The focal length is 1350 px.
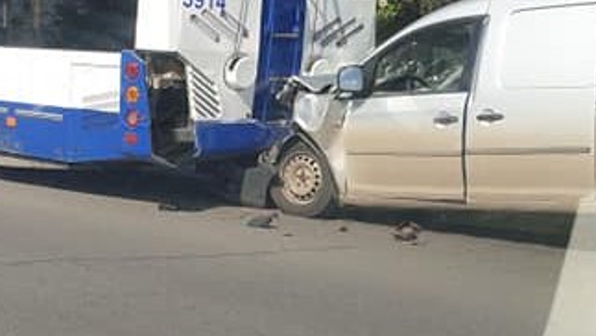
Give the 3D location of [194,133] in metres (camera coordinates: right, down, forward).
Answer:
(-0.90, -0.30, 11.77)

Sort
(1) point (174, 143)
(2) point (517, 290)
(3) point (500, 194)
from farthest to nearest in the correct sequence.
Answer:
(1) point (174, 143) > (3) point (500, 194) > (2) point (517, 290)

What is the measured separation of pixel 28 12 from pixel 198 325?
615cm

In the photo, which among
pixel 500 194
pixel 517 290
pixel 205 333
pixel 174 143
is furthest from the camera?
pixel 174 143

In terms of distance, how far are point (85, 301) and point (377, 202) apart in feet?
12.5

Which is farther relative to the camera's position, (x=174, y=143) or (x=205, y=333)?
(x=174, y=143)

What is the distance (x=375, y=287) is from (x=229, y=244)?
1.81 meters

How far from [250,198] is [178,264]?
3.06 metres

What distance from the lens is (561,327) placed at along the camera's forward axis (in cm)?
646

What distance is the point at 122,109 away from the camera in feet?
38.1

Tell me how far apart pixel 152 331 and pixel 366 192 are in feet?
13.8

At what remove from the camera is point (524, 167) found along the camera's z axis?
983cm

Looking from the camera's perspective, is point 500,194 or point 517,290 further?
point 500,194

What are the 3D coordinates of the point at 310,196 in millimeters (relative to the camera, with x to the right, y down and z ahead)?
(107, 241, 11478)

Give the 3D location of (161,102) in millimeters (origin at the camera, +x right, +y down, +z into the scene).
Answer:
(-1194, -572, 11734)

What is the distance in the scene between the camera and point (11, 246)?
9.49 metres

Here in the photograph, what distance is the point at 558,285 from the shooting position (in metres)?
8.72

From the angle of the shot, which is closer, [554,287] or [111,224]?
[554,287]

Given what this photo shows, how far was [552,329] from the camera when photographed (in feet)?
22.2

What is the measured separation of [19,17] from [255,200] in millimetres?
2917

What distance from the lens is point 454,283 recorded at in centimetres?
871

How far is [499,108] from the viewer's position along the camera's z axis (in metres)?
9.96

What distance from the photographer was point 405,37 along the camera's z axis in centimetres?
1092
